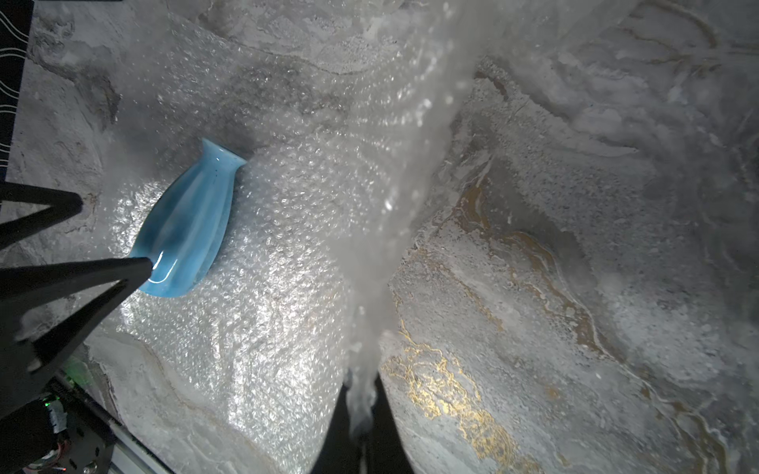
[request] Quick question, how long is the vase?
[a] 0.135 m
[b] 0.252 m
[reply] [a] 0.135 m
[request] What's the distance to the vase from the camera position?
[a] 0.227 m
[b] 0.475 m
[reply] [a] 0.227 m
